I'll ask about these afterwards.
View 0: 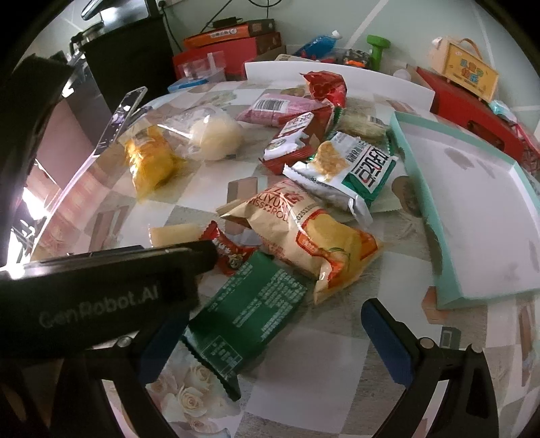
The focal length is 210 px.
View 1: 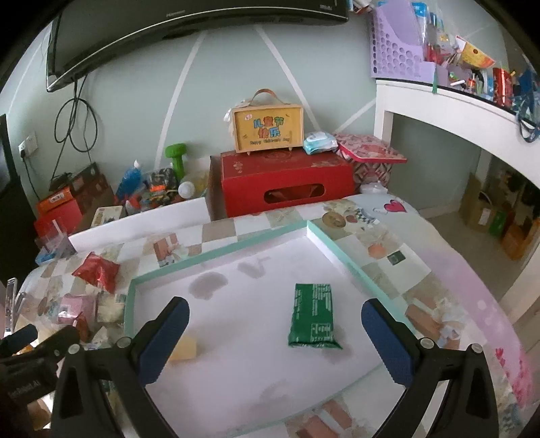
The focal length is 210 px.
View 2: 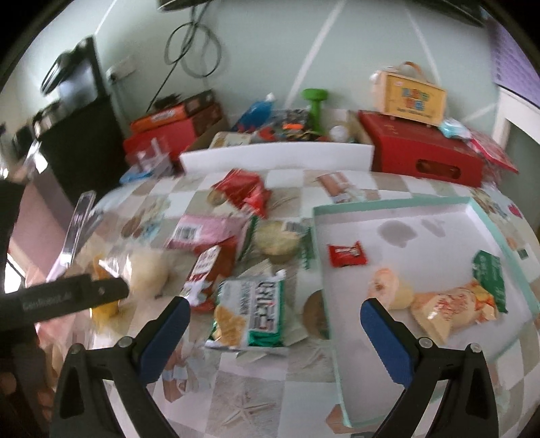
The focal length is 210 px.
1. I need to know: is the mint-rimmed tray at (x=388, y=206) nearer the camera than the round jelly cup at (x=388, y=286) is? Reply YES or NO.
NO
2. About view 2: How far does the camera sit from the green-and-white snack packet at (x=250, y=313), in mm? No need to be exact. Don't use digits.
one hundred fifty millimetres
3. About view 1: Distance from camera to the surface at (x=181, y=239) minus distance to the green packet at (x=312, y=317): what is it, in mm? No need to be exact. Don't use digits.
one hundred fifty-six millimetres
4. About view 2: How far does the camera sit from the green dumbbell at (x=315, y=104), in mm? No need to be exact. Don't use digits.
five hundred three millimetres
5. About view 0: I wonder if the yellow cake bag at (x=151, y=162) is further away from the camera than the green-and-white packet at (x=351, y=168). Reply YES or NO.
YES
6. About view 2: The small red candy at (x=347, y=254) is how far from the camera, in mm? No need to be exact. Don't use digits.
two hundred six millimetres
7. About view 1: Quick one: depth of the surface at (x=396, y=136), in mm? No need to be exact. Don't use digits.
seven hundred one millimetres
